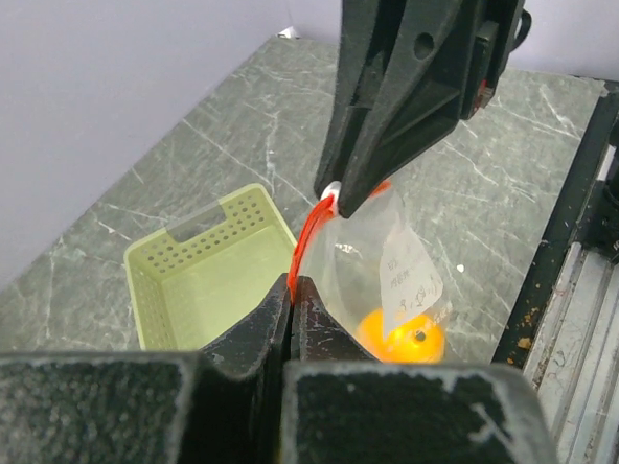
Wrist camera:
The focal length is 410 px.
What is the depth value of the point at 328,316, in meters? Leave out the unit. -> 0.103
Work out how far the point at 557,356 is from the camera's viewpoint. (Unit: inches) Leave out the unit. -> 16.7
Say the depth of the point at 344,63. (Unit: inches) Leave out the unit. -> 6.9
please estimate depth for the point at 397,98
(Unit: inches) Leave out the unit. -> 6.5
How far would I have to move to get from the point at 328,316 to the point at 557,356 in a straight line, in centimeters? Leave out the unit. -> 42.8
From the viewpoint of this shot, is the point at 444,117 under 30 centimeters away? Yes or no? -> Yes.
